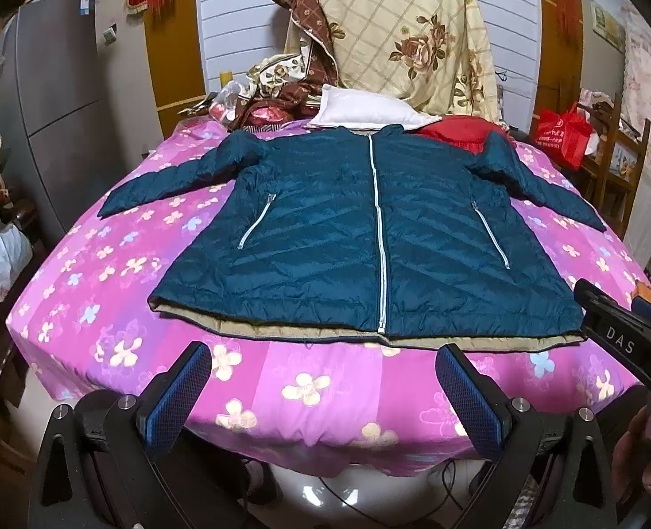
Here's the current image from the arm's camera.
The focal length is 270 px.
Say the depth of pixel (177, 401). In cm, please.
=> 7.3 cm
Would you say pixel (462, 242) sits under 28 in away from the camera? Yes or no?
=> Yes
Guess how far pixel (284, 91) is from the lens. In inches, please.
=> 36.6 in
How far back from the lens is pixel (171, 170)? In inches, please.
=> 22.8 in
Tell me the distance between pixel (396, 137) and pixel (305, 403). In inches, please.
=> 26.3 in
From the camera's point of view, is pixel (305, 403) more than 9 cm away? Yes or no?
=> Yes
